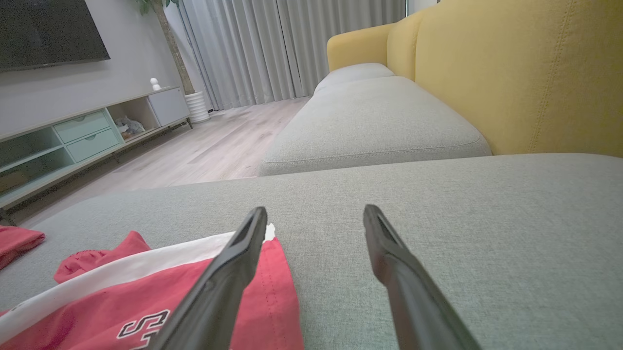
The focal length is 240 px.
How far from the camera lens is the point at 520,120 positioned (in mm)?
461

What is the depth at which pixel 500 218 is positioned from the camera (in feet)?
0.76

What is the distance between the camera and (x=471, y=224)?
0.755 feet

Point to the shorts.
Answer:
[145,291]

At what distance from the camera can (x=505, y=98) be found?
49.2 centimetres

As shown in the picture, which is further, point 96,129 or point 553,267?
point 96,129

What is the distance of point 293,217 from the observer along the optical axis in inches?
11.19

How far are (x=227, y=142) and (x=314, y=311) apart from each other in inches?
82.98

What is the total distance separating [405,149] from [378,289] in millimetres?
416

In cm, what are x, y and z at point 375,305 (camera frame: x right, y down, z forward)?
(4.7, 8.2, 17.6)

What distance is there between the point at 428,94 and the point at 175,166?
5.571 feet

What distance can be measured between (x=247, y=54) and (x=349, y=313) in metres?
3.86

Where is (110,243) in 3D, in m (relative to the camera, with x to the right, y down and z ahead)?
(-0.268, 0.065, 0.311)

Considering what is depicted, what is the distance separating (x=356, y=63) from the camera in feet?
7.98

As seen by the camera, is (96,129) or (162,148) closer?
(96,129)

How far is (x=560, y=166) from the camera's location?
11.93 inches

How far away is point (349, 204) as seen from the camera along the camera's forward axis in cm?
28.8

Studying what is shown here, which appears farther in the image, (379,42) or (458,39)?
(379,42)
